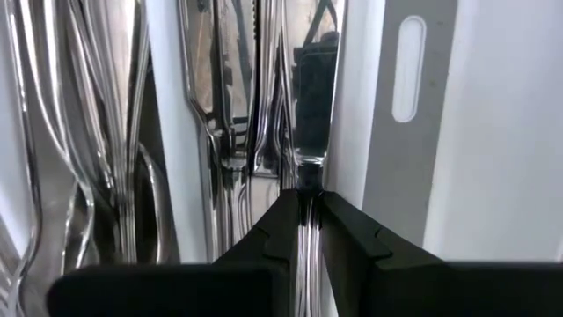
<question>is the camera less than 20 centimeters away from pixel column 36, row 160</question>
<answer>Yes</answer>
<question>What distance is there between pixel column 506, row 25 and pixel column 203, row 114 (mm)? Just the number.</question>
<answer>127</answer>
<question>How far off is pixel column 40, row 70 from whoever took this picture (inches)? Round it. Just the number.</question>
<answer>4</answer>
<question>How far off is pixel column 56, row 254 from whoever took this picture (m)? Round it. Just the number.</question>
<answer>0.11</answer>
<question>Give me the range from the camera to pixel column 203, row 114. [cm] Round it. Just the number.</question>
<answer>10</answer>
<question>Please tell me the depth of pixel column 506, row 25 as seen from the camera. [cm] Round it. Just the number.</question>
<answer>12</answer>
